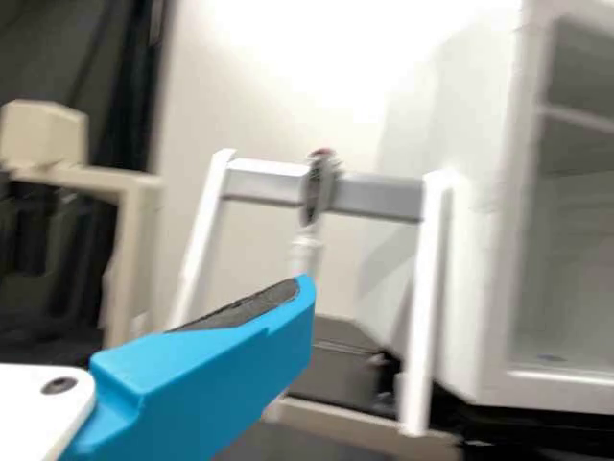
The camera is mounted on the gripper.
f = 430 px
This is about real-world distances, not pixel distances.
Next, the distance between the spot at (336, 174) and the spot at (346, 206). 3.5 cm.
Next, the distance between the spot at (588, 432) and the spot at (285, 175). 39.1 cm.
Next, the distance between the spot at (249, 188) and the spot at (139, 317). 18.8 cm.
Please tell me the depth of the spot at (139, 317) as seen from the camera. 48.2 cm.
